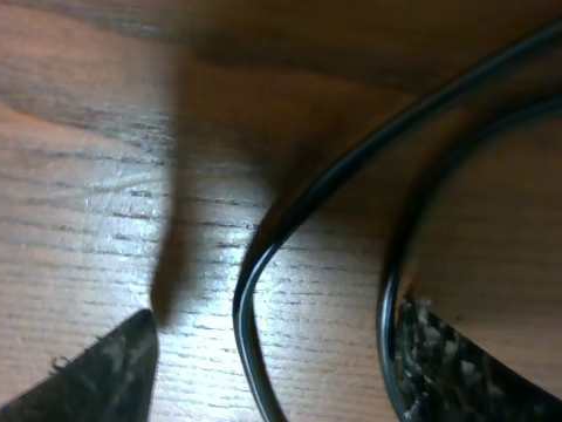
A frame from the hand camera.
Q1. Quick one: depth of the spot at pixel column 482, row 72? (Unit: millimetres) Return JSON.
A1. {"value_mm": 72}

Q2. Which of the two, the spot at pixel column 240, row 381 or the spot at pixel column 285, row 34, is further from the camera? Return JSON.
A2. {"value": "spot at pixel column 240, row 381"}

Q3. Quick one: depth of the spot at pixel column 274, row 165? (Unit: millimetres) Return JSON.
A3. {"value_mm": 81}

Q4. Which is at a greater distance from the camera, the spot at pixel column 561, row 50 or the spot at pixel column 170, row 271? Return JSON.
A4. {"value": "spot at pixel column 170, row 271"}

